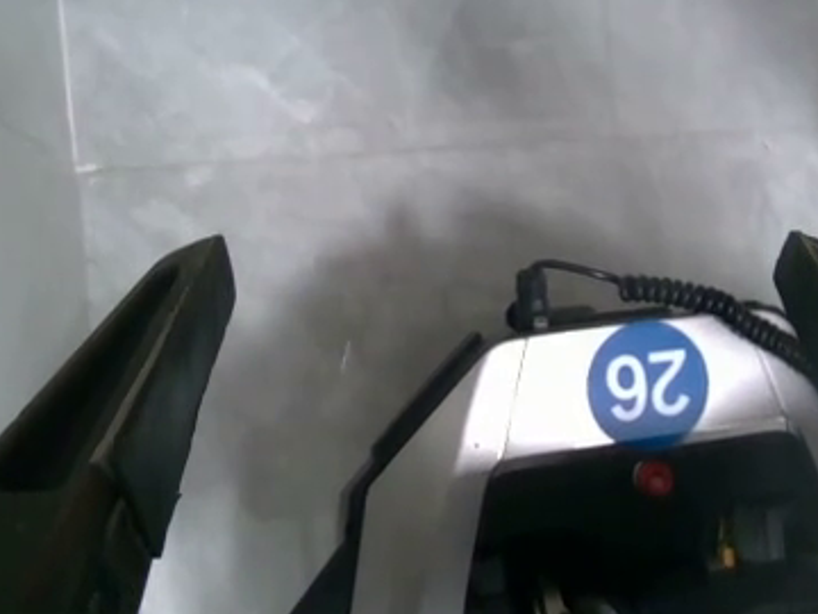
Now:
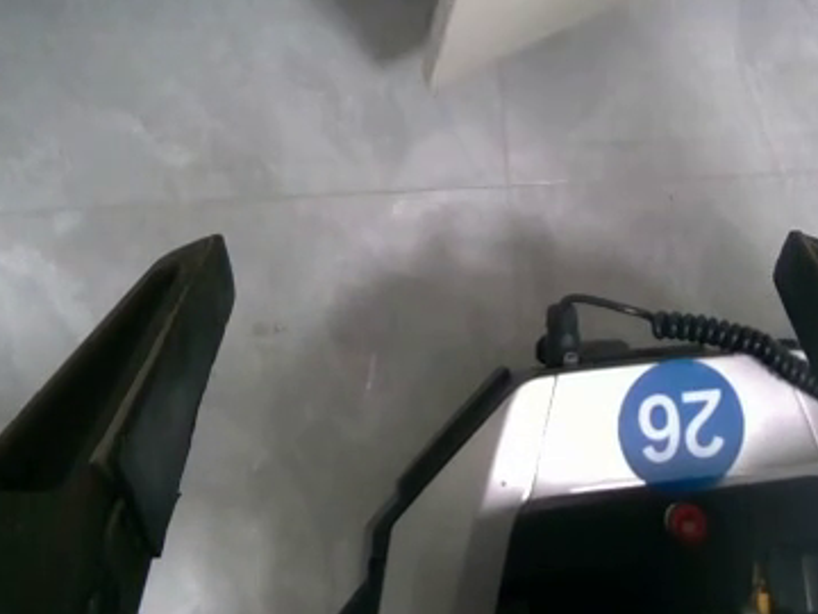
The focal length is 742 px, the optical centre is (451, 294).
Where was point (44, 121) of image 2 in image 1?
[172, 78]
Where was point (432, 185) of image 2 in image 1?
[545, 136]
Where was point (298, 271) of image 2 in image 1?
[422, 221]
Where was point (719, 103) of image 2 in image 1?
[806, 56]
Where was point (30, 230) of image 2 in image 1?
[162, 186]
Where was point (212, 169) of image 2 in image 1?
[336, 123]
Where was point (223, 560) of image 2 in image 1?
hidden
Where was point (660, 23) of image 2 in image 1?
out of view
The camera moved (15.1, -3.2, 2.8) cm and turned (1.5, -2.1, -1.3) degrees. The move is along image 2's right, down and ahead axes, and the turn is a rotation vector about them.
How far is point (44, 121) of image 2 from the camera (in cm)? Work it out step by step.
Match in image 1: (172, 78)
Lens distortion: small
Corrected for the turn = (172, 78) rotated by (-1.5, 2.1, 1.3) degrees = (209, 96)
Disparity in x = 209 - 44 = 165 px
Pixels from centre = 209 - 451 = -242 px
Depth = (focal length * move right - pixels from centre * move ahead) / disparity = (742 * 15.1 - (-242) * 2.8) / 165 = (11204.2 - (-677.6)) / 165 = 11881.8 / 165 = 72.0 cm
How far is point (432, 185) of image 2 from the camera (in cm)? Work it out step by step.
Match in image 1: (545, 136)
Lens distortion: small
Corrected for the turn = (545, 136) rotated by (-1.5, 2.1, 1.3) degrees = (576, 158)
Disparity in x = 576 - 432 = 144 px
Pixels from centre = 576 - 451 = 125 px
Depth = (focal length * move right - pixels from centre * move ahead) / disparity = (742 * 15.1 - 125 * 2.8) / 144 = (11204.2 - 350) / 144 = 10854.2 / 144 = 75.4 cm
